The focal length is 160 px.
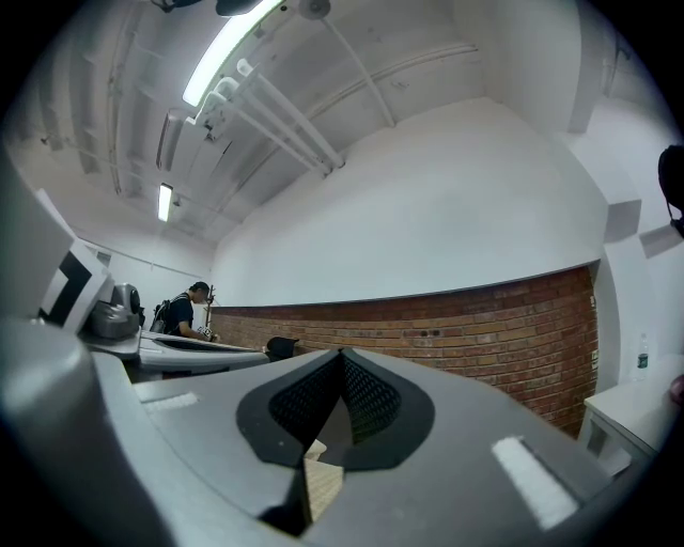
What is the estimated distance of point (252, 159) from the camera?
1740 millimetres

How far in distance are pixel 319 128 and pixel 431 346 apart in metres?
2.131

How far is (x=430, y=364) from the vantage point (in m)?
0.793

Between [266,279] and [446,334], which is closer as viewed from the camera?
[446,334]

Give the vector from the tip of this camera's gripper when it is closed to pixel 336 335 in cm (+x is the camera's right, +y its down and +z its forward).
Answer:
(-3.3, 45.9, 108.9)

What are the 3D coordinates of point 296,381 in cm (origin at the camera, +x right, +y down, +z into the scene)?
(-2.1, 5.3, 6.6)

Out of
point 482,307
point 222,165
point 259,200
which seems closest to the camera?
point 482,307

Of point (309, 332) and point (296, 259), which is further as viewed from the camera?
point (296, 259)

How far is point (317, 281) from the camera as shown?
1277 mm

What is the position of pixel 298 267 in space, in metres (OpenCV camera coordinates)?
(-0.391, -0.021, 1.456)

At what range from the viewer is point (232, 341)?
7.217ft

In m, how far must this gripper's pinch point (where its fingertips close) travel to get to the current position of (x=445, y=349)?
0.981

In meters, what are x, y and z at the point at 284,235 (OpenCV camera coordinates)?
(-0.631, -0.384, 1.731)

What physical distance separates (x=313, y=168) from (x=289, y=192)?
61.6cm

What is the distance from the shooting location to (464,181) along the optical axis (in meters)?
0.800

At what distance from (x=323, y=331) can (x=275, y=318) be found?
701 millimetres

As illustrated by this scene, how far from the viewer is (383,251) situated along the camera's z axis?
1.021m

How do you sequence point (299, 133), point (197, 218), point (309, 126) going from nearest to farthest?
point (309, 126), point (299, 133), point (197, 218)

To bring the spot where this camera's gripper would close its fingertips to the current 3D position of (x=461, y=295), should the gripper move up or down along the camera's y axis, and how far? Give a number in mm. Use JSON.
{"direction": "down", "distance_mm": 94}

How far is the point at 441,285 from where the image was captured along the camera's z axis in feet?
2.547

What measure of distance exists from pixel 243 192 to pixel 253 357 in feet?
9.166

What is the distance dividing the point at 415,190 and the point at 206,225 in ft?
13.374

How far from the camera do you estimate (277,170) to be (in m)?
1.833

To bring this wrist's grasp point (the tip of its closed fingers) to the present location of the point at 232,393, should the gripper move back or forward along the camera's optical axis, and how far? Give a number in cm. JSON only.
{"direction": "back", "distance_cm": 5.6}

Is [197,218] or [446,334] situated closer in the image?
[446,334]

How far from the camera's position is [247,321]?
2022mm

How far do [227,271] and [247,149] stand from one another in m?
2.085
